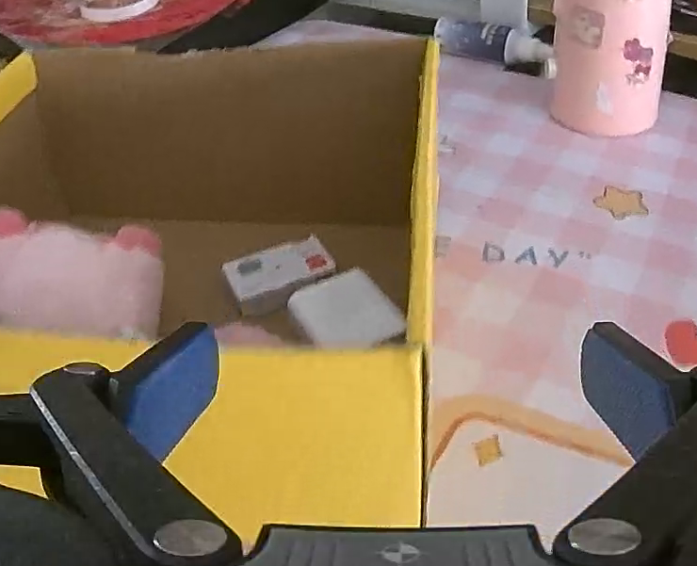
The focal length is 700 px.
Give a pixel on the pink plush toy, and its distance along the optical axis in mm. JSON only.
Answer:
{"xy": [69, 281], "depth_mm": 261}

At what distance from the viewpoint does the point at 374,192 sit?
38.6 cm

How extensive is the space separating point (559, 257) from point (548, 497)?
155 millimetres

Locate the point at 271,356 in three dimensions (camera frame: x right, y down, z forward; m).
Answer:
(-0.020, 0.019, 0.180)

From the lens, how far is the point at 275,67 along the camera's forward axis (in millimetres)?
344

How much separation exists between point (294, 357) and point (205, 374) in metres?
0.057

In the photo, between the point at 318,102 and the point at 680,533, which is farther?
the point at 318,102

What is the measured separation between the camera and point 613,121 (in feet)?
1.507

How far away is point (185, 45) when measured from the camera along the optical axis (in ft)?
1.833

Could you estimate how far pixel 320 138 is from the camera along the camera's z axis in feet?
1.202

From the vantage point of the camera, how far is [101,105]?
14.55 inches

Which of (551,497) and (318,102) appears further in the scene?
(318,102)

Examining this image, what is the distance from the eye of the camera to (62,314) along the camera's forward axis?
25.5 centimetres

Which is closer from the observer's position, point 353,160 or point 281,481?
point 281,481

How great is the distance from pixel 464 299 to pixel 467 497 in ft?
0.388

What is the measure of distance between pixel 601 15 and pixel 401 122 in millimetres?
176

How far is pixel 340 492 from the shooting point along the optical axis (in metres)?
0.224

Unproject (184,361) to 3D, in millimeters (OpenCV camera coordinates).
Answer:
(-28, 14, 117)
